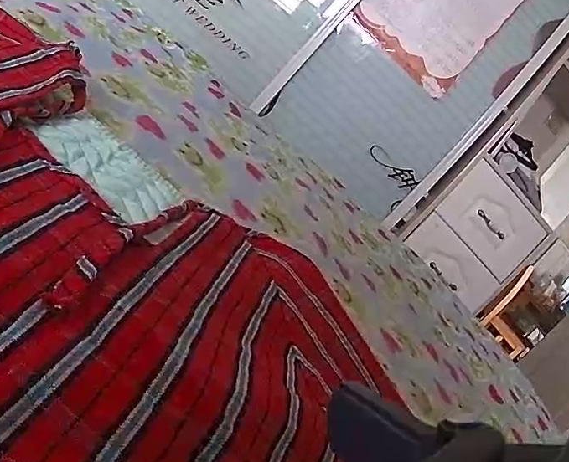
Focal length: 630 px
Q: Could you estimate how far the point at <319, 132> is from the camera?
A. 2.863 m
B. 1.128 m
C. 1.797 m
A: C.
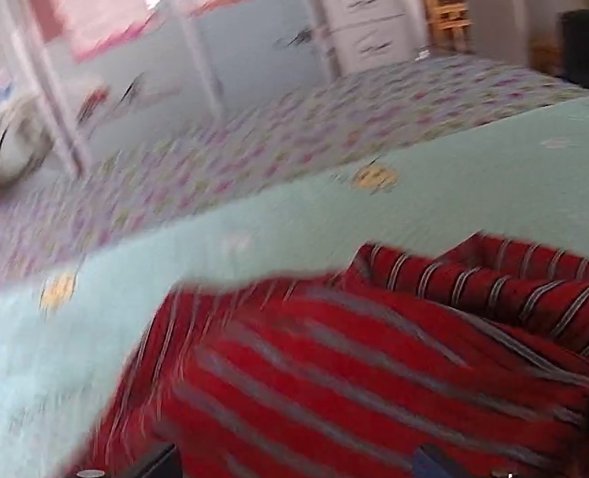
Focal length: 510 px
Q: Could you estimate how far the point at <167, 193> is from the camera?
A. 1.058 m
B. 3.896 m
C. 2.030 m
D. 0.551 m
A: A.
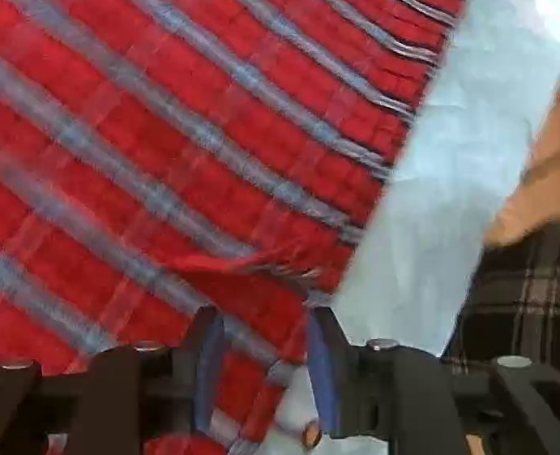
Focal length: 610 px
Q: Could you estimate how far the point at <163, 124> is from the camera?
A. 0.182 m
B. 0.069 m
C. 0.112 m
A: A.
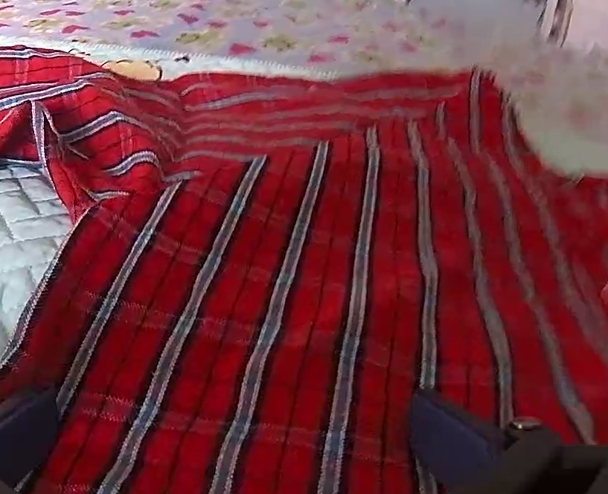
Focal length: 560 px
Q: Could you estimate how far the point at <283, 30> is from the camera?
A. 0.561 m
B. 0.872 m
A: A.
